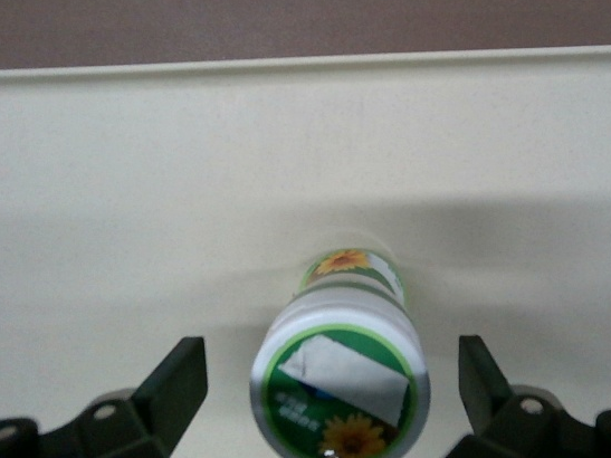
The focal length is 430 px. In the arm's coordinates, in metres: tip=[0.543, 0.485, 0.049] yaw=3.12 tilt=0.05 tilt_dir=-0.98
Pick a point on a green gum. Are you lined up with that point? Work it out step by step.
Green gum: at (343, 375)
Spot straight below the gripper: (334, 339)
Offset right in the picture: about 0.006 m
Offset up in the picture: about 0.001 m
Picture right, in the arm's axes = (cos(yaw), sin(yaw)) = (cos(3.12), sin(3.12)) = (-1.000, 0.022)
Picture up, in the arm's axes = (-sin(yaw), cos(yaw)) = (-0.022, -1.000)
Move = offset right * picture right + offset up * picture up = 0.006 * (-1.000, 0.022) + 0.001 * (-0.022, -1.000) = (-0.006, -0.001) m
Goal = tip + move = (0.543, 0.485) + (-0.006, -0.001) = (0.537, 0.484) m
Length of the move = sqrt((-0.006)^2 + (-0.001)^2) = 0.006 m
Lined up (within 0.02 m)? 0.006 < 0.02, so yes
